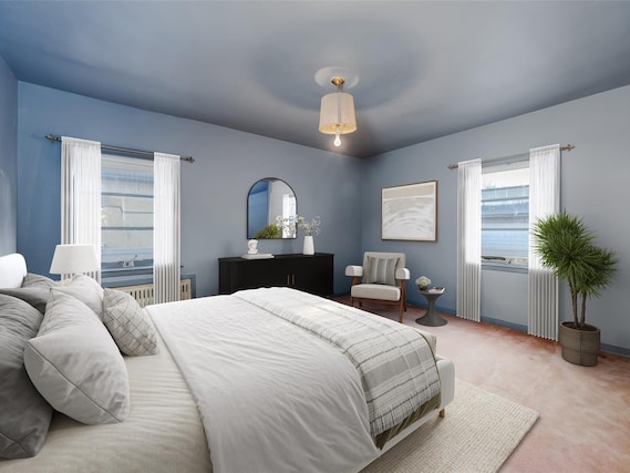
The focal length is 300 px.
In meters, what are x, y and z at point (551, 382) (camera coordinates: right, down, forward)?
(2.02, 1.24, 2.46)

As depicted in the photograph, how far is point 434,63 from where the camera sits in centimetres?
255

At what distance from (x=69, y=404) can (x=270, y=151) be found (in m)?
4.17

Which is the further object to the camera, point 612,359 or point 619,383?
point 612,359

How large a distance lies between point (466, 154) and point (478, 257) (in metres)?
1.50

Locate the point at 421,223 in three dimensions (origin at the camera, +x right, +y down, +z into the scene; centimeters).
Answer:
(176, -22, 486)

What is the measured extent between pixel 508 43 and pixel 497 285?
2920 mm

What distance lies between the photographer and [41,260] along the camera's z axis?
10.6ft

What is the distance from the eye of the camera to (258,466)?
1.10 metres

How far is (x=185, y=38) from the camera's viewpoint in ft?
7.56

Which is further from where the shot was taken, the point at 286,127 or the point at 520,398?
the point at 286,127

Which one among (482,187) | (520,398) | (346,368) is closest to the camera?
(346,368)

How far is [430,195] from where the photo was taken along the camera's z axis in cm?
472

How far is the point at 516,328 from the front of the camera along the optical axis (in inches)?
148

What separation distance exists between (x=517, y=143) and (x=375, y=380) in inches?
146

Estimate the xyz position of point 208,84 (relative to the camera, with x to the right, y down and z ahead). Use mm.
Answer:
(-1051, -1513, 3020)

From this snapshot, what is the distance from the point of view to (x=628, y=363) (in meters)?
2.77

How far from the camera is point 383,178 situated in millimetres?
5467

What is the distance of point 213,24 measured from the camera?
2.15m

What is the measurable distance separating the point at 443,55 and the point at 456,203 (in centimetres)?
243

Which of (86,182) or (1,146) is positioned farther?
(86,182)

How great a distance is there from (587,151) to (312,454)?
402cm

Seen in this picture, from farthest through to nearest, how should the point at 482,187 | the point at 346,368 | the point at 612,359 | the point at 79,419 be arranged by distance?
the point at 482,187 → the point at 612,359 → the point at 346,368 → the point at 79,419
